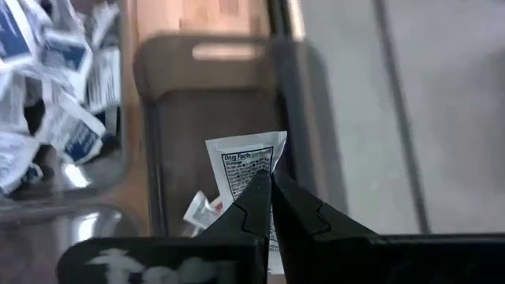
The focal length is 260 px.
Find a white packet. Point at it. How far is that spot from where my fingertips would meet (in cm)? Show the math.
Where the fingertips would meet: pixel (275, 185), depth ~ 10.9 cm
White packet: pixel (71, 130), depth ~ 19.3 cm
Forward = object depth - fingertip depth = 19.3 - 10.9 = 8.4 cm
Right of the fingertips ~ -14.6 cm
Down from the fingertips ~ -2.7 cm
Total distance = sqrt(forward**2 + right**2 + down**2) = sqrt(8.4**2 + (-14.6)**2 + (-2.7)**2) = 17.1 cm
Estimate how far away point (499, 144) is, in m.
1.176
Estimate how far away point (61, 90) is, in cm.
18.1
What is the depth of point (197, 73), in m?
0.223
